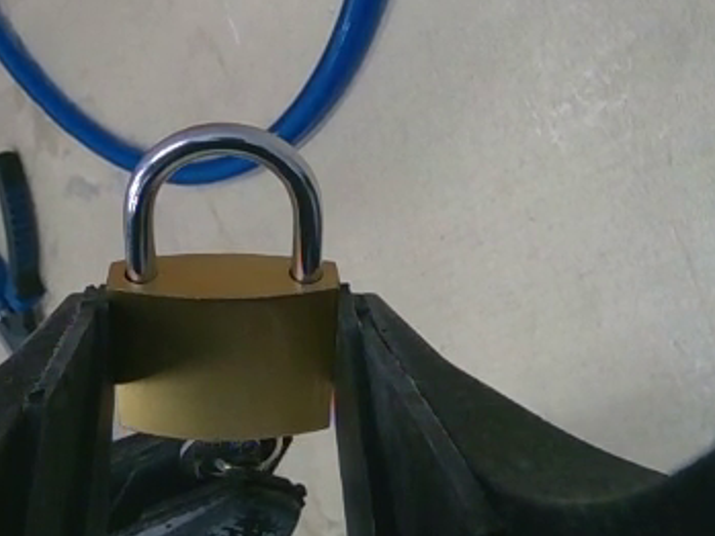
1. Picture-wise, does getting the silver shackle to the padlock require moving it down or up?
down
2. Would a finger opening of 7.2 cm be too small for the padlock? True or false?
false
